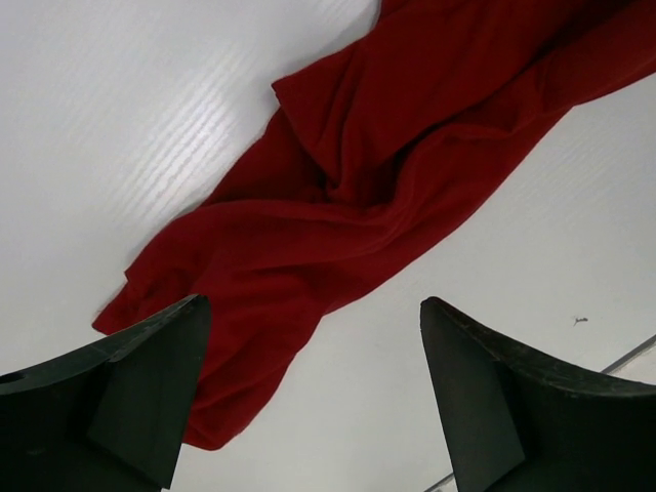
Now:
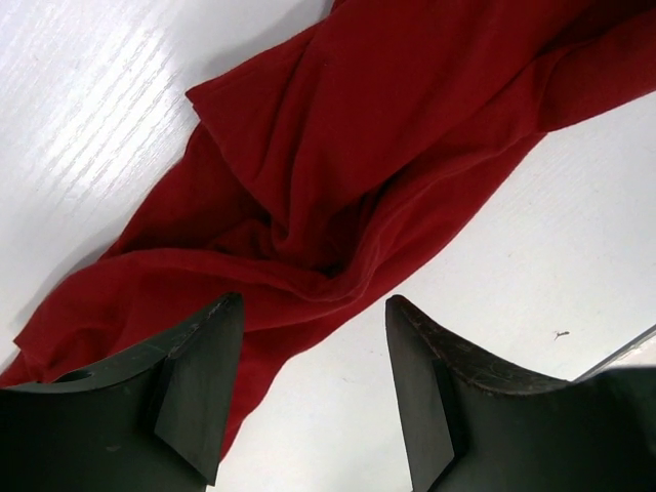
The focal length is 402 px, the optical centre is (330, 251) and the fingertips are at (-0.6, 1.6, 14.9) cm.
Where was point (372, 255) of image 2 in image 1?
[407, 198]
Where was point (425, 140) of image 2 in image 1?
[442, 113]
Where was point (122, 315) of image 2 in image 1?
[208, 253]
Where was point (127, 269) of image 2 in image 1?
[215, 216]
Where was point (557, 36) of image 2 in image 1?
[551, 42]
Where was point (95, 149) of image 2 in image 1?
[198, 127]
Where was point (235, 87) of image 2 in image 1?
[304, 79]
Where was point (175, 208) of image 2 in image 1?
[255, 172]
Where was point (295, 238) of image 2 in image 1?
[346, 185]
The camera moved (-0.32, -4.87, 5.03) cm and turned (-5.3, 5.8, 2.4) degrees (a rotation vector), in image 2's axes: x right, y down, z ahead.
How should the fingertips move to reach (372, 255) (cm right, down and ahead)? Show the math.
Same point in image 1: (407, 198)
Lens distortion: small
Without the rotation = (407, 198) rotated by (5.3, -5.8, -2.4) degrees = (363, 158)
Disparity in y = 158 − 255 = -97 px
Pixels from centre = 158 − 251 = -93 px
Depth = (focal length × move down − pixels from centre × move ahead) / disparity = (402 × (-4.87) − (-93) × 5.03) / (-97) = (-1957.74 − (-467.79)) / (-97) = -1489.95 / (-97) = 15.4 cm
Right of the camera = (x − centre x) × depth / focal length = (372 − 330) × 15.4 / 402 = 1.6 cm
Down from the camera = (y − centre y) × depth / focal length = (255 − 251) × 15.4 / 402 = 0.2 cm
Offset = (right, down, depth) − fingertips = (1.6, 0.2, 15.4) − (-0.6, 1.6, 14.9) = (2.2, -1.4, 0.5) cm
Would closing now pinch that exact spot? maybe
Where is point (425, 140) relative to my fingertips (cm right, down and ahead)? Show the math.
Same point in image 1: (442, 113)
Lens distortion: small
Without the rotation = (442, 113) rotated by (5.3, -5.8, -2.4) degrees = (396, 70)
Disparity in y = 70 − 140 = -70 px
Pixels from centre = 70 − 251 = -181 px
Depth = (focal length × move down − pixels from centre × move ahead) / disparity = (402 × (-4.87) − (-181) × 5.03) / (-70) = (-1957.74 − (-910.43)) / (-70) = -1047.31 / (-70) = 15.0 cm
Right of the camera = (x − centre x) × depth / focal length = (425 − 330) × 15.0 / 402 = 3.5 cm
Down from the camera = (y − centre y) × depth / focal length = (140 − 251) × 15.0 / 402 = -4.1 cm
Offset = (right, down, depth) − fingertips = (3.5, -4.1, 15.0) − (-0.6, 1.6, 14.9) = (4.1, -5.7, 0.1) cm
Would closing now pinch that exact spot? no
